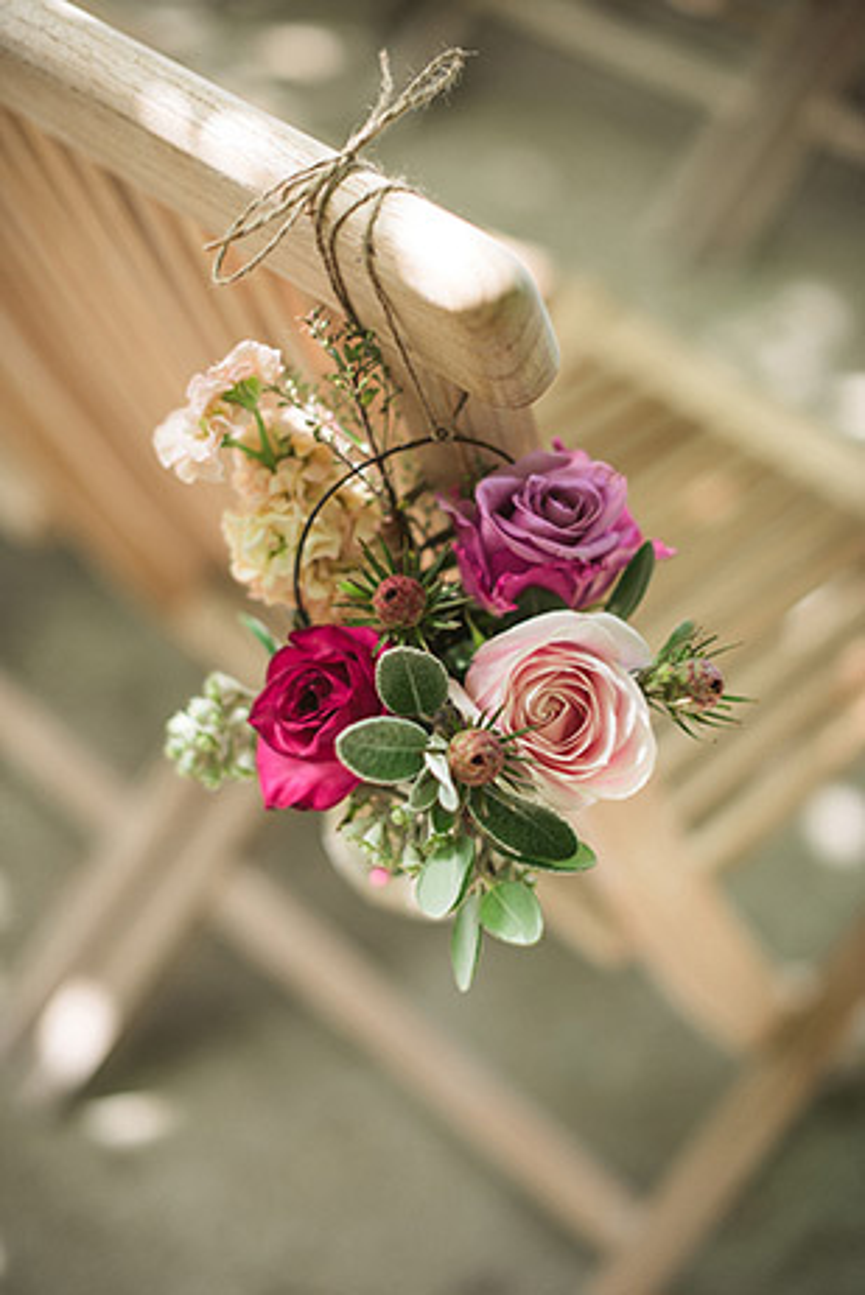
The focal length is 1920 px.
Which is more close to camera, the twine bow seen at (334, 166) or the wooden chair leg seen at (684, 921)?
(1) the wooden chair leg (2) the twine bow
(2) the twine bow

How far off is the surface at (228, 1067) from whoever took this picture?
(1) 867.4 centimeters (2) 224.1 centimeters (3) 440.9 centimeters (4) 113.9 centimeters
(4) 113.9 centimeters

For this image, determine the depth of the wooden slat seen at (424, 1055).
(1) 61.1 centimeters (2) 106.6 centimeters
(2) 106.6 centimeters

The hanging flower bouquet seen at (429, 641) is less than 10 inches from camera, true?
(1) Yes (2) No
(2) No

